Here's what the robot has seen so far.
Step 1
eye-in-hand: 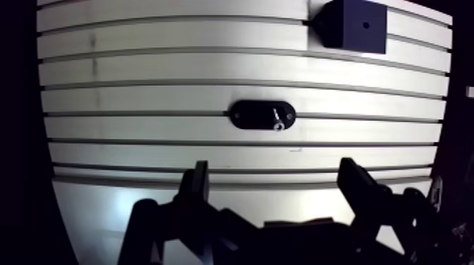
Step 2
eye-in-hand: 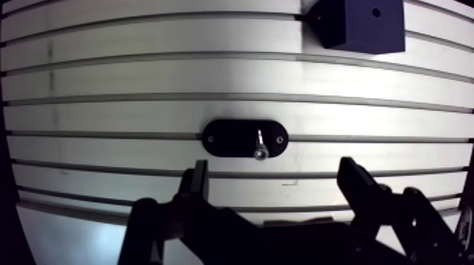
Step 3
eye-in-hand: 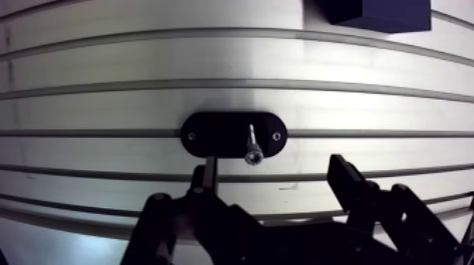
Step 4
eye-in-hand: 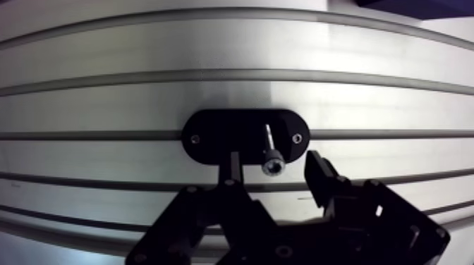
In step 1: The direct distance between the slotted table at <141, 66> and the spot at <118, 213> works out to 0.275 m.
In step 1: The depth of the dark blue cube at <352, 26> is 0.320 m.
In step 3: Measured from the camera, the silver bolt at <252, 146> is 0.226 m away.
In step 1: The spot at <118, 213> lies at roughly 0.469 m from the camera.
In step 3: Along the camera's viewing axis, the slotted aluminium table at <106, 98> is 0.262 m out.
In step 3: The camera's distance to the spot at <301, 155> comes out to 0.277 m.
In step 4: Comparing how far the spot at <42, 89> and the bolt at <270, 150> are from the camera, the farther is the spot at <42, 89>.
